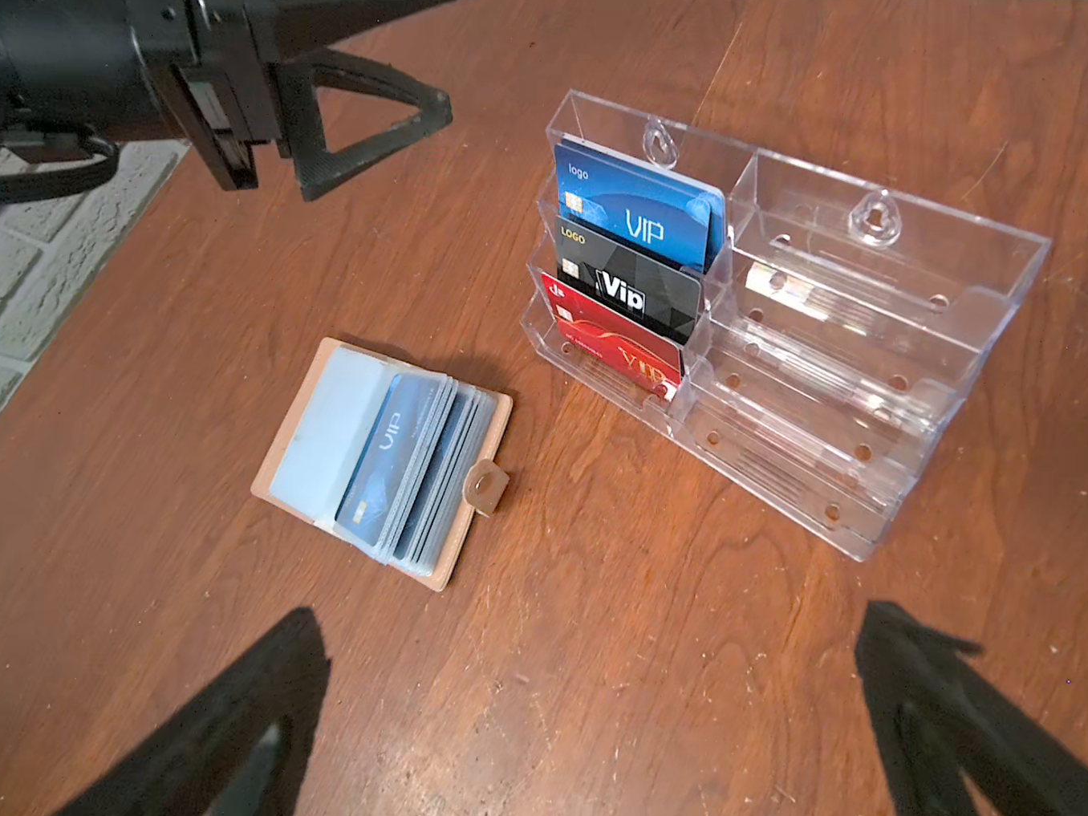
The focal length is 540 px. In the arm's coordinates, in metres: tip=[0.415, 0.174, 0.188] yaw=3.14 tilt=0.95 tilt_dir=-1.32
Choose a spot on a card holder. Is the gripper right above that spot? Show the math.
Card holder: pixel (322, 432)
Going straight down, the gripper lands at: (724, 617)
Gap right in the image ≈ -0.240 m
Gap up in the image ≈ 0.096 m
Image right, in the arm's axes = (cos(yaw), sin(yaw)) = (cos(3.14), sin(3.14)) = (-1.000, 0.002)
Image up, in the arm's axes = (-sin(yaw), cos(yaw)) = (-0.002, -1.000)
Move = gap right × image right + gap up × image up = -0.240 × (-1.000, 0.002) + 0.096 × (-0.002, -1.000) = (0.240, -0.096) m
Goal = tip + move = (0.415, 0.174) + (0.240, -0.096) = (0.655, 0.078) m
Distance to move = √(0.240² + (-0.096)²) = 0.258 m
Lined up (within 0.02 m)? 0.258 ≥ 0.02, so no
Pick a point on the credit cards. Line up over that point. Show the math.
Credit cards: pixel (384, 464)
Going straight down, the gripper lands at: (724, 617)
Gap right in the image ≈ -0.180 m
Gap up in the image ≈ 0.072 m
Image right, in the arm's axes = (cos(yaw), sin(yaw)) = (cos(3.14), sin(3.14)) = (-1.000, 0.002)
Image up, in the arm's axes = (-sin(yaw), cos(yaw)) = (-0.002, -1.000)
Move = gap right × image right + gap up × image up = -0.180 × (-1.000, 0.002) + 0.072 × (-0.002, -1.000) = (0.180, -0.072) m
Goal = tip + move = (0.415, 0.174) + (0.180, -0.072) = (0.595, 0.102) m
Distance to move = √(0.180² + (-0.072)²) = 0.194 m
Lined up before moving (within 0.02 m)? 0.194 ≥ 0.02, so no
